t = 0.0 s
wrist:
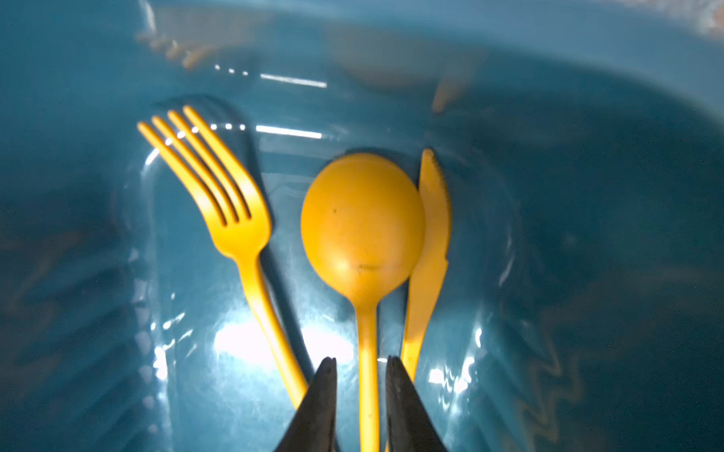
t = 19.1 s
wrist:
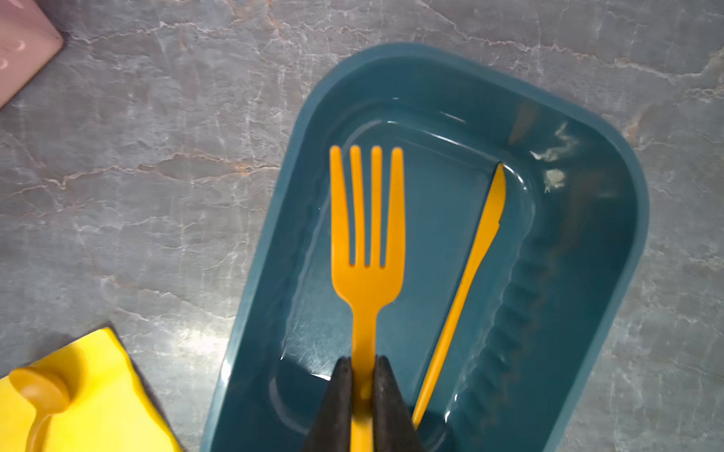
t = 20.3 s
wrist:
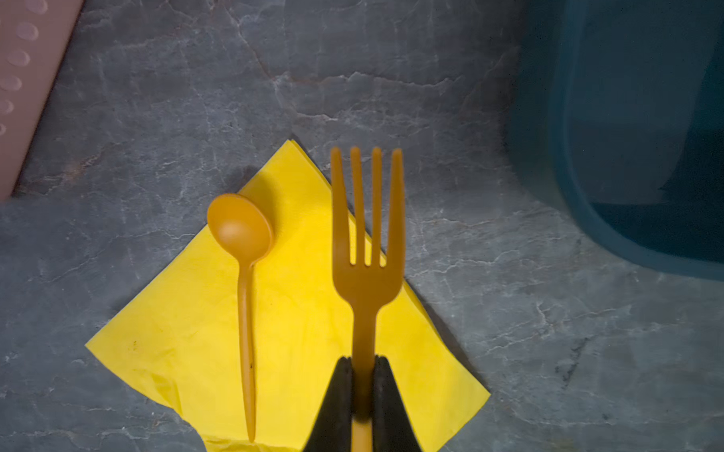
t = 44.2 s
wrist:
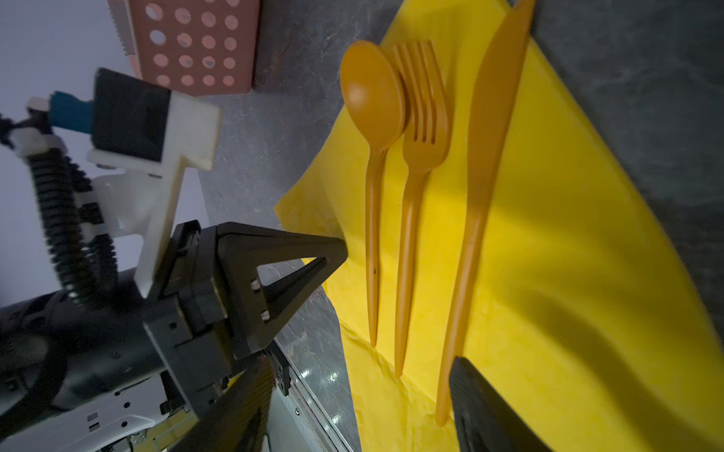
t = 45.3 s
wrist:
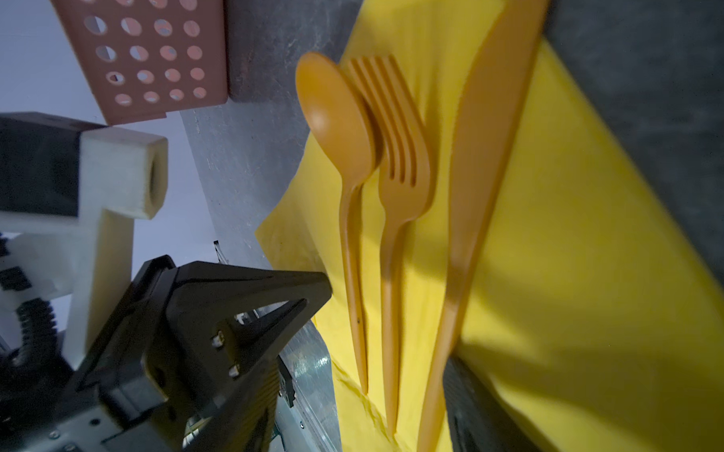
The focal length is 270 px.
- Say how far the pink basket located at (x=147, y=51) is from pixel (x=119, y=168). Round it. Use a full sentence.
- Between the pink basket located at (x=147, y=51) and pixel (x=119, y=168), the distance is 0.11 m.
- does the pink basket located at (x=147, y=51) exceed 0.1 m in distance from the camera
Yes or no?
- Yes
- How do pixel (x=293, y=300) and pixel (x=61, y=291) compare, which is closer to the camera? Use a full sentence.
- Of pixel (x=293, y=300) and pixel (x=61, y=291), the lower depth value goes to pixel (x=61, y=291).
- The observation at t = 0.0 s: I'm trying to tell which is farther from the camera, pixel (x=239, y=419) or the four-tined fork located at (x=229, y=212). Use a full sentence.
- Of the pair pixel (x=239, y=419) and the four-tined fork located at (x=229, y=212), the one farther out is pixel (x=239, y=419).
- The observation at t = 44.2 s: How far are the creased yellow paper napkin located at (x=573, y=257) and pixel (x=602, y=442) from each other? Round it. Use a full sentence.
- The vector from the creased yellow paper napkin located at (x=573, y=257) to pixel (x=602, y=442) has a length of 0.06 m.
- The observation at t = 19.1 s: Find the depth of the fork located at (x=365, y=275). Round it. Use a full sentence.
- The camera sees the fork located at (x=365, y=275) at a depth of 0.08 m.
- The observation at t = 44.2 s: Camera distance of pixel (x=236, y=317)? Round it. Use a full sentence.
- The estimated depth of pixel (x=236, y=317) from the camera is 0.15 m.
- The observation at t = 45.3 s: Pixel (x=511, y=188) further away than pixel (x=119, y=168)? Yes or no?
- No
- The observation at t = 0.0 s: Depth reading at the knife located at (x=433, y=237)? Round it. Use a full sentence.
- The camera is separated from the knife located at (x=433, y=237) by 0.10 m.
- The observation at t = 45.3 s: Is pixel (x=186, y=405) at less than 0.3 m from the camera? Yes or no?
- Yes
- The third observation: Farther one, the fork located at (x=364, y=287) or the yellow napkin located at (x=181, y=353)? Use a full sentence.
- Between the fork located at (x=364, y=287) and the yellow napkin located at (x=181, y=353), the more distant from the lens is the yellow napkin.
